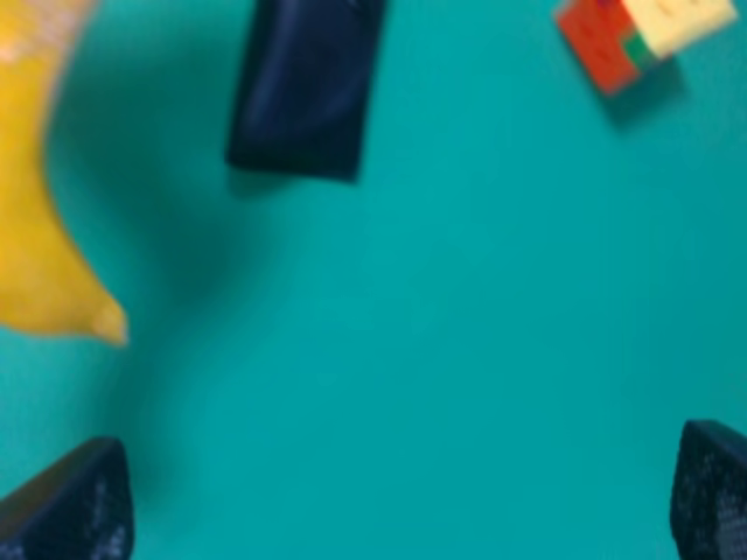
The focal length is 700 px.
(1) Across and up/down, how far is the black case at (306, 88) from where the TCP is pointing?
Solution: 3.5cm left, then 3.2cm up.
